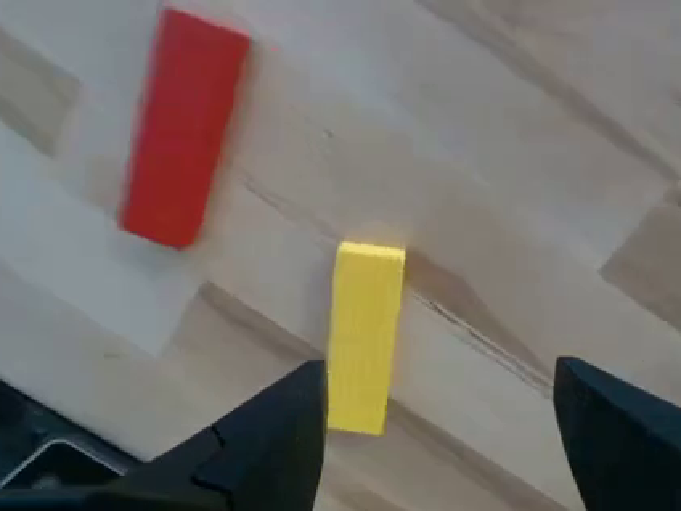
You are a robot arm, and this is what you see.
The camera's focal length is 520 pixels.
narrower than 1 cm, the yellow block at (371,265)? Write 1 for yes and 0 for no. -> 0
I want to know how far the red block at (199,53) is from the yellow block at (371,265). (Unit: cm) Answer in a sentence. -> In the real scene, the red block at (199,53) and the yellow block at (371,265) are separated by 8.9 cm, point to point.
